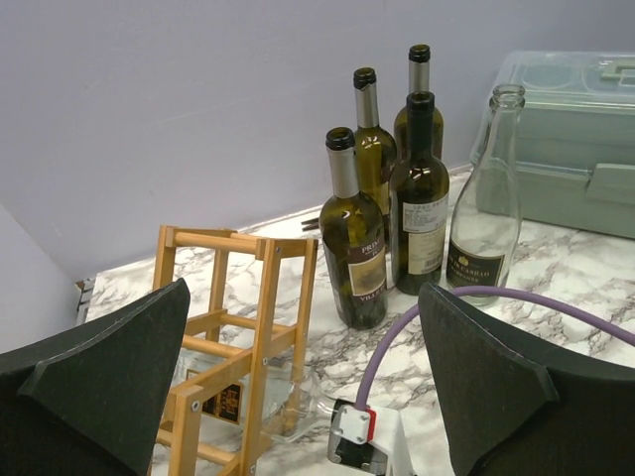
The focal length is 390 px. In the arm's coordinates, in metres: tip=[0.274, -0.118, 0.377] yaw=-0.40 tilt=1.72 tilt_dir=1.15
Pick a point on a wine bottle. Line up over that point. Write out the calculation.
Wine bottle: pixel (351, 220)
Going straight down, the gripper lands at: (343, 448)
Error right in the picture: about 0.019 m
Error up in the picture: about 0.234 m
Picture right, in the arm's axes = (cos(yaw), sin(yaw)) = (cos(-0.40), sin(-0.40)) = (0.921, -0.389)
Picture up, in the arm's axes = (-sin(yaw), cos(yaw)) = (0.389, 0.921)
Move = error right * picture right + error up * picture up = 0.019 * (0.921, -0.389) + 0.234 * (0.389, 0.921) = (0.109, 0.208) m
Target = tip + move = (0.274, -0.118) + (0.109, 0.208) = (0.383, 0.090) m
Length of the move = sqrt(0.109^2 + 0.208^2) = 0.235 m
Lined up already (within 0.02 m)? 0.235 >= 0.02, so no
